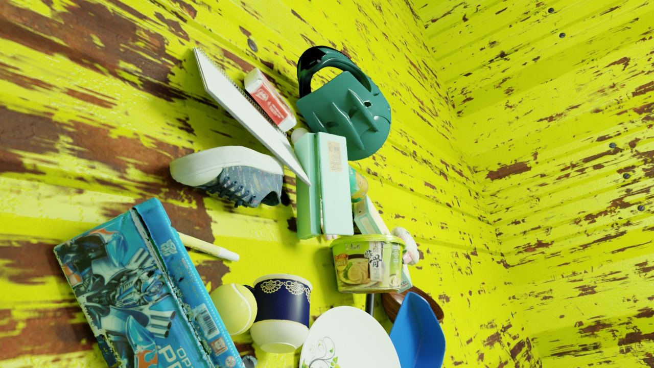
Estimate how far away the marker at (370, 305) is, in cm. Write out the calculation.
Edges: (372, 293), (371, 316)
Real span parallel to the image plane ≈ 4.8 cm
Span in the image = √((372 - 371)² + (316 - 293)²) = 23 px
Focal length ≈ 470 px
Depth = focal length · real span / span in the image = 470 · 4.8 / 23 = 98.1 cm
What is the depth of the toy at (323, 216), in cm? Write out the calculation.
Edges: (320, 199), (336, 239)
Real span parallel to the image plane ≈ 8.4 cm
Span in the image = √((336 - 320)² + (239 - 199)²) = 43 px
Depth = focal length · real span / span in the image = 470 · 8.4 / 43 = 91.8 cm
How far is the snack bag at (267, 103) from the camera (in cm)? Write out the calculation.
Edges: (247, 73), (293, 127)
Real span parallel to the image plane ≈ 13.2 cm
Span in the image = √((293 - 247)² + (127 - 73)²) = 71 px
Depth = focal length · real span / span in the image = 470 · 13.2 / 71 = 87.4 cm
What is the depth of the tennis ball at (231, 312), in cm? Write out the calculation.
Edges: (222, 284), (246, 331)
Real span parallel to the image plane ≈ 6.6 cm
Span in the image = √((246 - 222)² + (331 - 284)²) = 53 px
Depth = focal length · real span / span in the image = 470 · 6.6 / 53 = 58.5 cm
